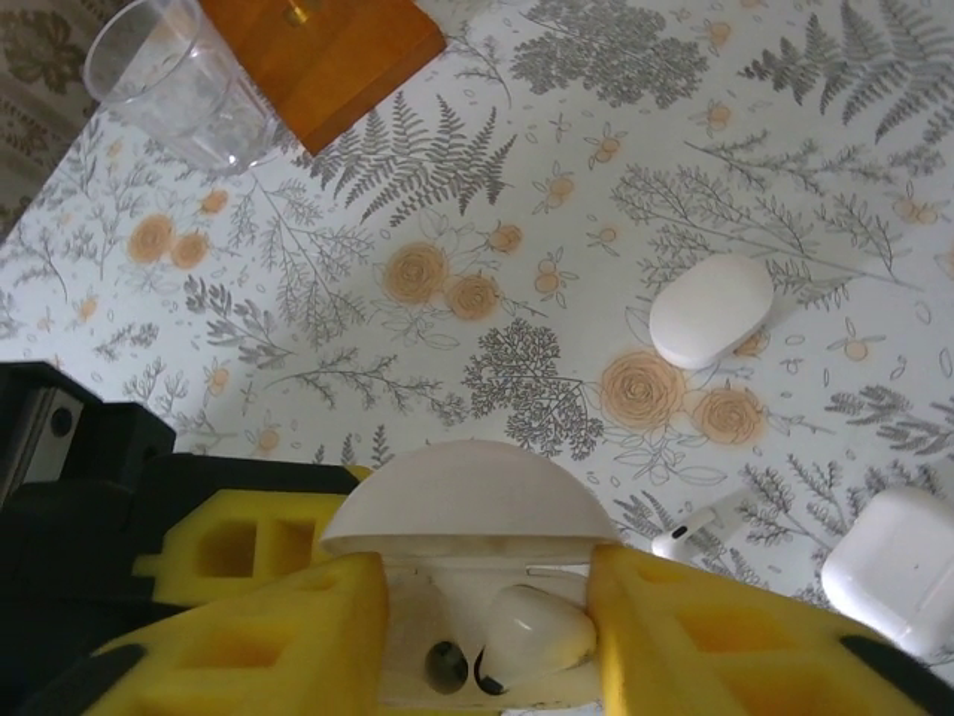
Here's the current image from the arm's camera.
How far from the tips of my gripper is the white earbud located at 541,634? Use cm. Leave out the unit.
1.3

